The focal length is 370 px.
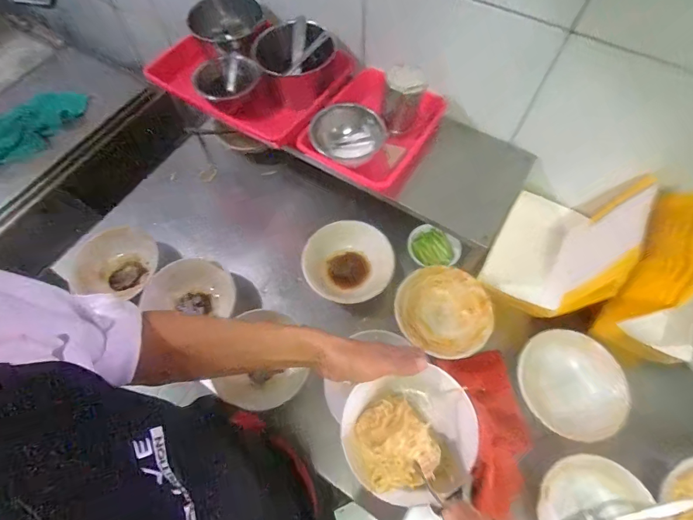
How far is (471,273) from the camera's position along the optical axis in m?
0.632

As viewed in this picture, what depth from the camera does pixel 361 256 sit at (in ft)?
2.255

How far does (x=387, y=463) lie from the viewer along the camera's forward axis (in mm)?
415

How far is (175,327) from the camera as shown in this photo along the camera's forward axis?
1.414ft

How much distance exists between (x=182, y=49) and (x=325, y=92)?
28.5 centimetres

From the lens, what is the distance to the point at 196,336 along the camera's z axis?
43.6 cm

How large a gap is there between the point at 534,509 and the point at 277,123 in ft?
2.354

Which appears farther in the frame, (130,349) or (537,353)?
(537,353)

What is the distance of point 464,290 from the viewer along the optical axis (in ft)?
2.087

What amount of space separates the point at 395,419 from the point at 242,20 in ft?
2.622

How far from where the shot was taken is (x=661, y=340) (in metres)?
0.586

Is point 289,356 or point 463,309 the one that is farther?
point 463,309

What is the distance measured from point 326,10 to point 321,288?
75.8 cm

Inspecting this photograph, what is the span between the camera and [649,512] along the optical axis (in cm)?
49.0

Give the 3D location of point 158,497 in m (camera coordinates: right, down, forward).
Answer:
(-0.127, 0.160, 0.249)

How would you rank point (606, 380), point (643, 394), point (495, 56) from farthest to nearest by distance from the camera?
point (643, 394) > point (495, 56) > point (606, 380)

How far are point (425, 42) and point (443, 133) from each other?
15.6 centimetres

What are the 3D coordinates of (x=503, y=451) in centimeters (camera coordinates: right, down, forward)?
(23.7, 28.9, 55.7)

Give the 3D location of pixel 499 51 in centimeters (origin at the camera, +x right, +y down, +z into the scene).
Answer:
(27.9, -37.9, 67.1)

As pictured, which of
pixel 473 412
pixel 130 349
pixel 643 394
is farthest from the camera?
pixel 643 394

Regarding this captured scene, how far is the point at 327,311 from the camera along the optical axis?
2.227ft

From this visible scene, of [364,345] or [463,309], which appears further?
[463,309]

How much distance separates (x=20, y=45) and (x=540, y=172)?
1453 mm
